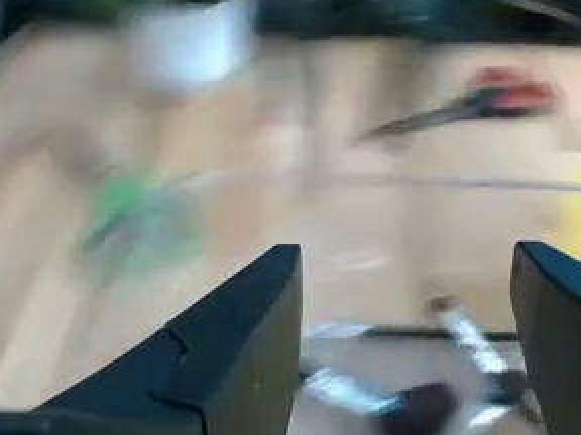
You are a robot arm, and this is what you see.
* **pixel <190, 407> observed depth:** 0.062 meters
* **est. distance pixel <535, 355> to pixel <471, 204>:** 0.389 meters
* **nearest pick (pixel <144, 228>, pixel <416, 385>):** pixel <416, 385>
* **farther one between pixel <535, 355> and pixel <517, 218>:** pixel <517, 218>
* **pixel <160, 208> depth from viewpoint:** 0.463 meters
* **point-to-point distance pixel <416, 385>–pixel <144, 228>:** 0.207 meters
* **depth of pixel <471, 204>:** 0.470 meters
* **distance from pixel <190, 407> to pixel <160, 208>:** 0.410 meters
